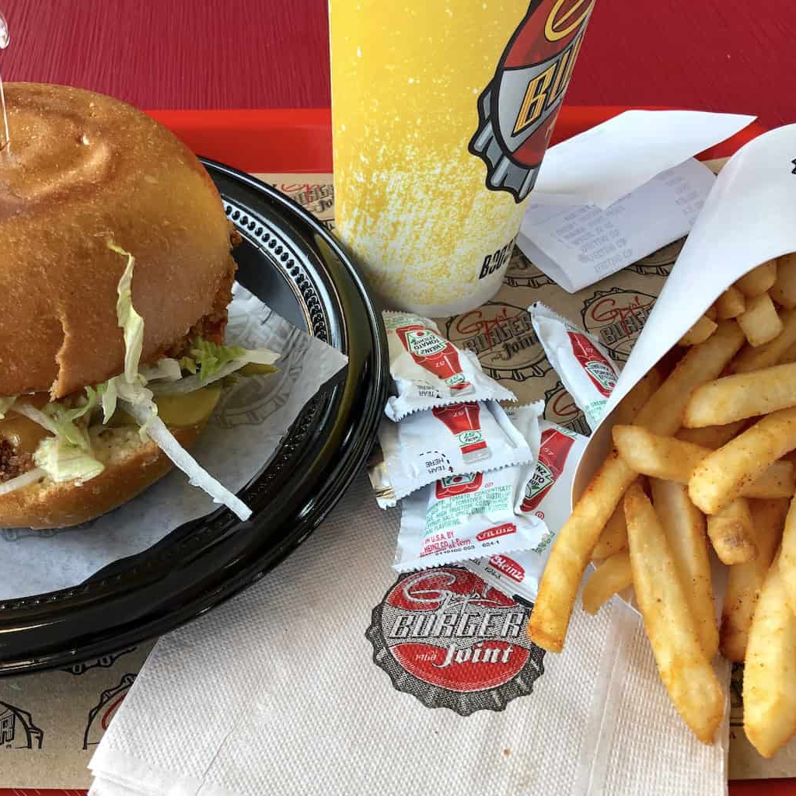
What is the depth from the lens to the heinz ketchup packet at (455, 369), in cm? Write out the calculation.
Edge pixels: (388, 399), (516, 399)
Physical span parallel to the image plane ≈ 4.1 cm
Span in the image = 516 − 388 = 128 px
Focal length ≈ 920 px
Depth = focal length × physical span / span in the image = 920 × 4.1 / 128 = 29.5 cm
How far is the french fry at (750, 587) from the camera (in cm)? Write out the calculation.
Edge pixels: (773, 499), (726, 657)
Physical span parallel to the image plane ≈ 4.3 cm
Span in the image = √((773 − 726)² + (657 − 499)²) = 165 px
Depth = focal length × physical span / span in the image = 920 × 4.3 / 165 = 24.0 cm
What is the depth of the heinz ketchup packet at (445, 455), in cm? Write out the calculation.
Edge pixels: (371, 469), (540, 414)
Physical span parallel to the image plane ≈ 5.5 cm
Span in the image = √((540 − 371)² + (469 − 414)²) = 178 px
Depth = focal length × physical span / span in the image = 920 × 5.5 / 178 = 28.4 cm
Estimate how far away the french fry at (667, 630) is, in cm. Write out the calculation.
Edge pixels: (623, 502), (715, 741)
Physical span parallel to the image plane ≈ 6.2 cm
Span in the image = √((715 − 623)² + (741 − 502)²) = 256 px
Depth = focal length × physical span / span in the image = 920 × 6.2 / 256 = 22.3 cm
